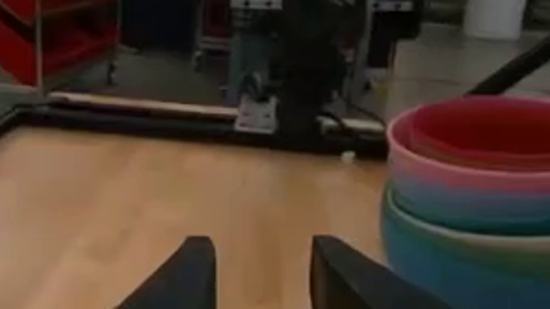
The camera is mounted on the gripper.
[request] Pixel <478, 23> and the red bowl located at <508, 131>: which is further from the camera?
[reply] I'd go with pixel <478, 23>.
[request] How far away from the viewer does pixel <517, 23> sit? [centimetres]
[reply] Pixel <517, 23> sits about 566 centimetres away.
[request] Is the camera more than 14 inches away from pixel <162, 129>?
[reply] yep
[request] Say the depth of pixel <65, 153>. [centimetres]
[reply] Close to 69 centimetres.
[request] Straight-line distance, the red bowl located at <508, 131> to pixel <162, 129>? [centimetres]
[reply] It comes to 44 centimetres.
